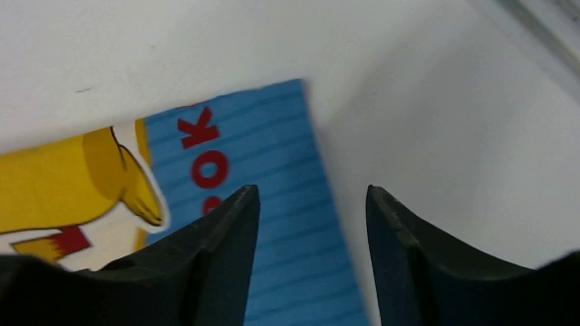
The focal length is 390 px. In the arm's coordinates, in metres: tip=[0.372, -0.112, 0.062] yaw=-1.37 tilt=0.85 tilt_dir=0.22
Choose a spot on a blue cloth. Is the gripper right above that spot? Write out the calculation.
Blue cloth: pixel (306, 323)
Spot straight below the gripper: (315, 178)
Offset right in the picture ≈ -0.006 m
Offset up in the picture ≈ -0.078 m
Picture right, in the arm's axes = (cos(yaw), sin(yaw)) = (cos(-1.37), sin(-1.37)) = (0.199, -0.980)
Picture up, in the arm's axes = (-sin(yaw), cos(yaw)) = (0.980, 0.199)
Move = offset right × picture right + offset up × picture up = -0.006 × (0.199, -0.980) + (-0.078) × (0.980, 0.199) = (-0.078, -0.010) m
Target = tip + move = (0.372, -0.112) + (-0.078, -0.010) = (0.294, -0.122) m
Length of the move = √((-0.078)² + (-0.010)²) = 0.079 m
Lined up (within 0.02 m)? 0.079 ≥ 0.02, so no
